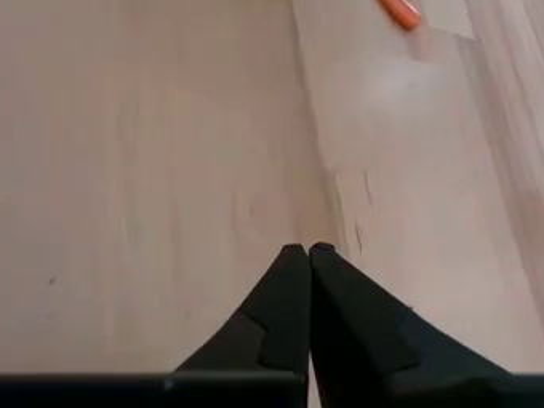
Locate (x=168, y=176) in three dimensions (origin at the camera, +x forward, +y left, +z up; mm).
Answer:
(168, 34, 9)

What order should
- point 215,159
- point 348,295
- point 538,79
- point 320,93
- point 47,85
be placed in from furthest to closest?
point 538,79 → point 320,93 → point 215,159 → point 47,85 → point 348,295

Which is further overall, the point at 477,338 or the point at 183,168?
the point at 477,338

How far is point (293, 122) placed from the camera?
205 mm

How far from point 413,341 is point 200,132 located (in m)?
0.128

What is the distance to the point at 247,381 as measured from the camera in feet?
0.118

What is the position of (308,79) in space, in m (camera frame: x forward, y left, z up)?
(0.217, -0.015, 0.053)

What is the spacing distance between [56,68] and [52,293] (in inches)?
2.76

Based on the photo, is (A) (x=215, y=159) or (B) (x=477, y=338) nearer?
(A) (x=215, y=159)

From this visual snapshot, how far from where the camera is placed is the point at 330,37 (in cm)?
23.3

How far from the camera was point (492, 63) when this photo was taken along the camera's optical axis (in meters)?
0.303

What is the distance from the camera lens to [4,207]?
0.139m

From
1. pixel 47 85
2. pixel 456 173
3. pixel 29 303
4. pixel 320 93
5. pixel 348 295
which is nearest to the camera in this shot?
pixel 348 295

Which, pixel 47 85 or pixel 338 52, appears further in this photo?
pixel 338 52

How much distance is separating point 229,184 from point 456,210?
117 mm

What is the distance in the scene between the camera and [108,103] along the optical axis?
0.165 metres

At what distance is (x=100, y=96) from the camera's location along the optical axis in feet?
0.539

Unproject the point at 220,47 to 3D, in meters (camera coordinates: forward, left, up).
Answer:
(0.197, 0.020, 0.061)

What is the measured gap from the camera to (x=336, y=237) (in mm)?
198

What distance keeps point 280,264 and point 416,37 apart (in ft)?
0.705

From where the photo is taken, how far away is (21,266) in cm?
13.7
